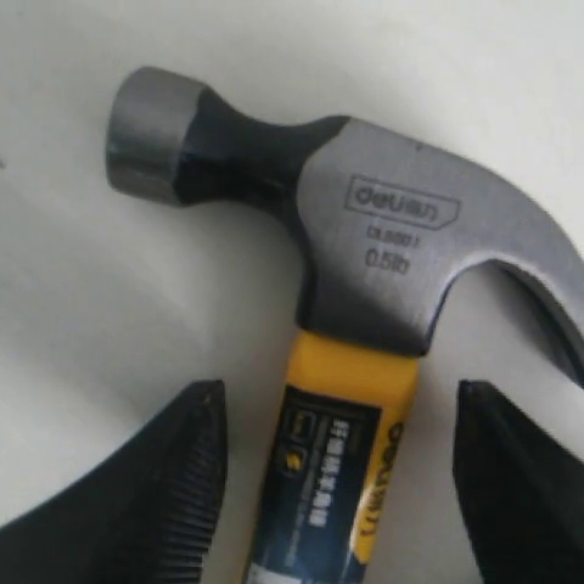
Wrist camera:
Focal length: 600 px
(1) How much do the fingers need to go left or right to get in line with the hammer @ (365, 260) (centimetres)? Tell me briefly.
Solution: 0.3 cm right, more or less.
(2) Tell me how far into the scene the hammer @ (365, 260) sits, measured from the camera. Give it in centimetres. Tell me briefly.
Solution: Depth: 10.5 cm.
(3) Tool frame: the hammer @ (365, 260)'s up/down offset from the tool axis (centimetres)? Answer in a sentence.
Solution: I'd say 3.6 cm up.
